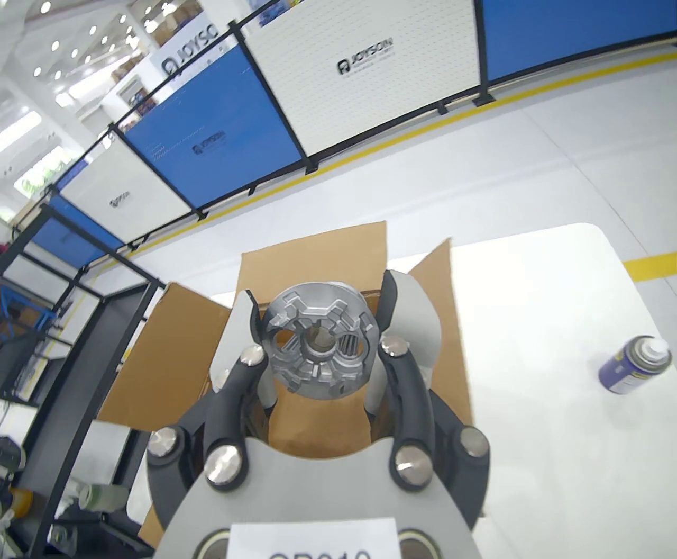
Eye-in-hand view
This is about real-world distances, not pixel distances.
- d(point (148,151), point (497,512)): 3.24 meters.
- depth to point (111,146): 2.28 meters.
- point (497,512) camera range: 0.30 meters.
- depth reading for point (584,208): 1.12 meters.
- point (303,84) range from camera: 1.91 meters.
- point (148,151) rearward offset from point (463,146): 0.65 meters.
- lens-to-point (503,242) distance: 0.49 meters.
